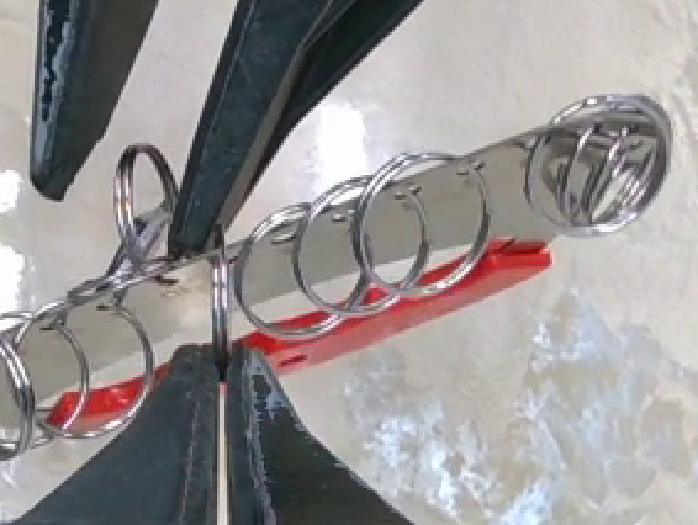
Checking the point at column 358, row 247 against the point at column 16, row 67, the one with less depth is the point at column 358, row 247.
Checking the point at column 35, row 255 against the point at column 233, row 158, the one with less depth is the point at column 233, row 158.
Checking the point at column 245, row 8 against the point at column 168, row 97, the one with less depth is the point at column 245, row 8.
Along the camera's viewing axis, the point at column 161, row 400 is twelve centimetres out.
